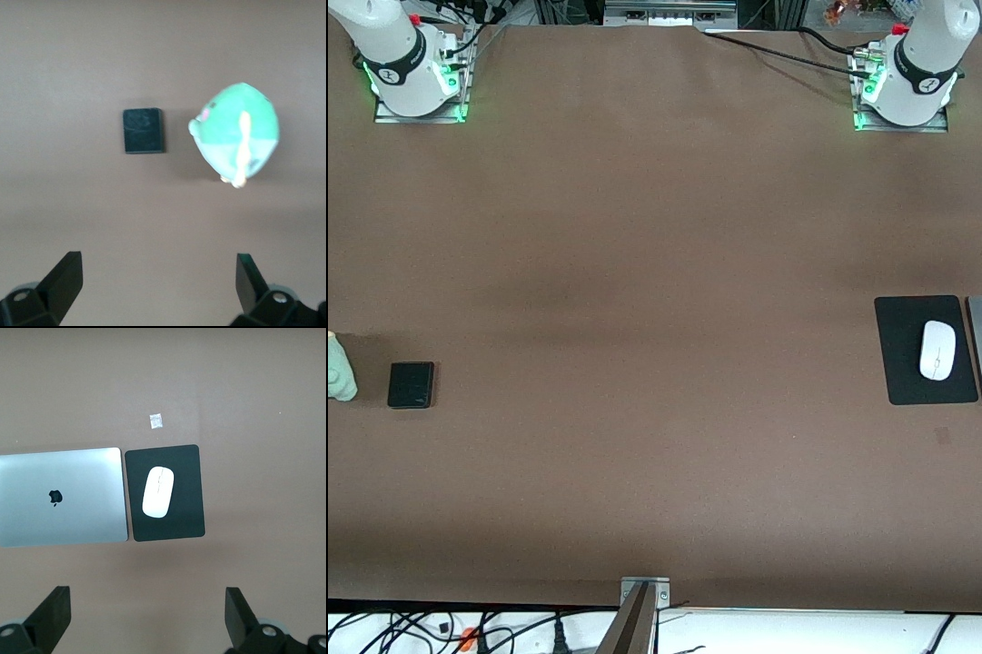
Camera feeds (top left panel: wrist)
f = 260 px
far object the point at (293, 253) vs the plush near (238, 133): The point at (293, 253)
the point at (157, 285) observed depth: 21.7 inches
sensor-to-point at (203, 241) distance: 20.6 inches
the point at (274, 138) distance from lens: 12.9 inches
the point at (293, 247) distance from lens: 19.6 inches
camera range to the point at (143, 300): 22.1 inches
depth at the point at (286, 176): 18.9 inches
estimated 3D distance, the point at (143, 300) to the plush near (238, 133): 17.0 inches
